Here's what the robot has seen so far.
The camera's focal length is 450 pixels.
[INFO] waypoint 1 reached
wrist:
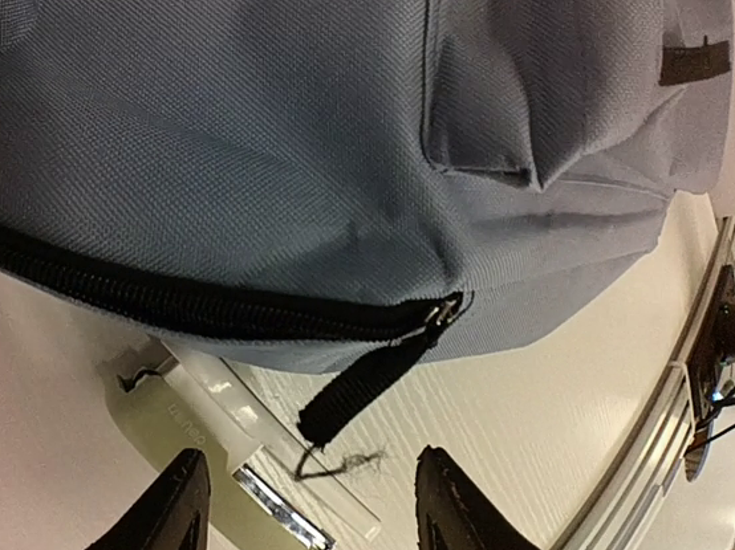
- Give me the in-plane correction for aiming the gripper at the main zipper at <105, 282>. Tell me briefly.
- About 4.5 centimeters to the left and 4.1 centimeters up.
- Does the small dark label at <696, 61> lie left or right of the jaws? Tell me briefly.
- Right, as far as I can tell.
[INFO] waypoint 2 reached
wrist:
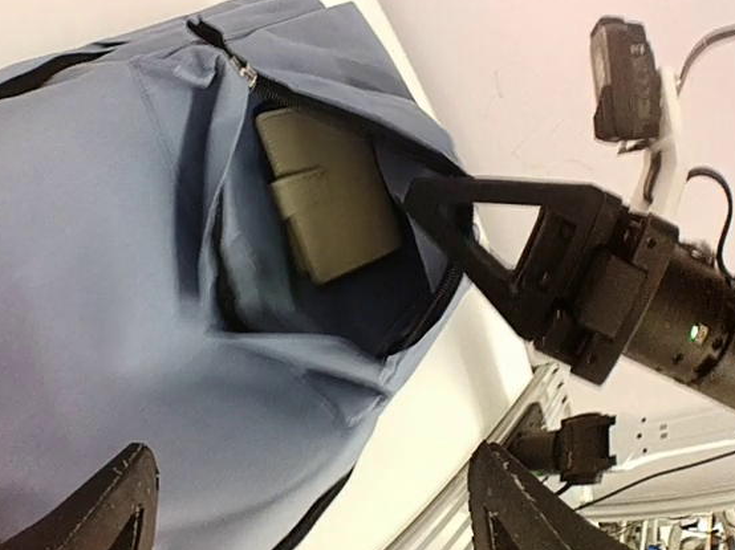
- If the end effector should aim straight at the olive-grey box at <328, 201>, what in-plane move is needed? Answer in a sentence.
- Move the gripper 0.4 centimeters to the right and 0.4 centimeters up.
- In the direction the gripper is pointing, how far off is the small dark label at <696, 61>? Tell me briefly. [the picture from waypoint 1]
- About 3.6 centimeters along the axis.
